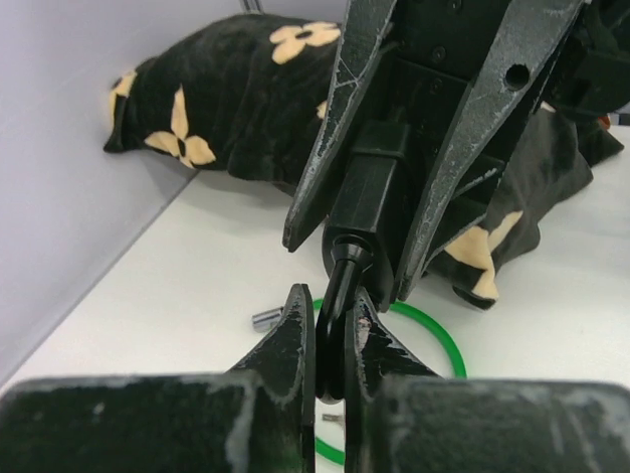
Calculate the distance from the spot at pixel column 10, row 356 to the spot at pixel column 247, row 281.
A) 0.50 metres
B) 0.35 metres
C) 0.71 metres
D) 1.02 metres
B
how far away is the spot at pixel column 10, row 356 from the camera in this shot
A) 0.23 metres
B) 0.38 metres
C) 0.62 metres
C
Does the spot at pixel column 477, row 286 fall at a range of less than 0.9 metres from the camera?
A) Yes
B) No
A
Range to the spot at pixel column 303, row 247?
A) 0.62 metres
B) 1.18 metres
A
